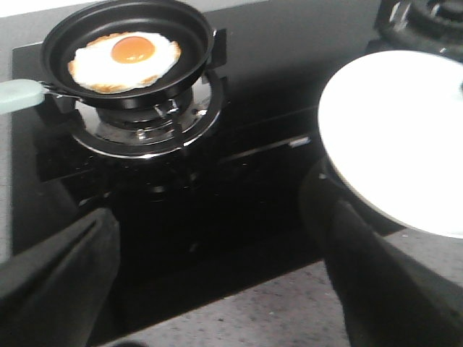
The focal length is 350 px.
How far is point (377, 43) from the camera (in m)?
0.475
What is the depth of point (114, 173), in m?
0.349
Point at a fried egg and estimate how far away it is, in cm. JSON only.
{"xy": [118, 63], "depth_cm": 34.6}
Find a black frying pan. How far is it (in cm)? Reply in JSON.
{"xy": [171, 18], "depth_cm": 39.2}
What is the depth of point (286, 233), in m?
0.306
